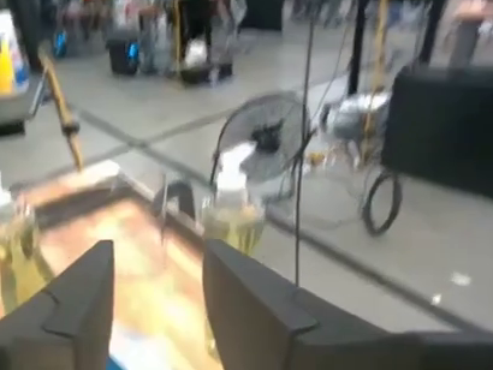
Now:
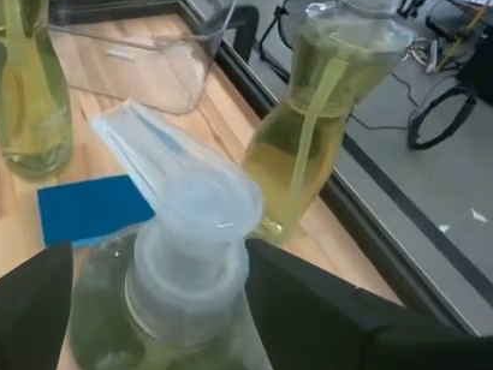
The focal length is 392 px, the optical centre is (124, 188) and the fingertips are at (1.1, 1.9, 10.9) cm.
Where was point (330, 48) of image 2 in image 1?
[223, 226]
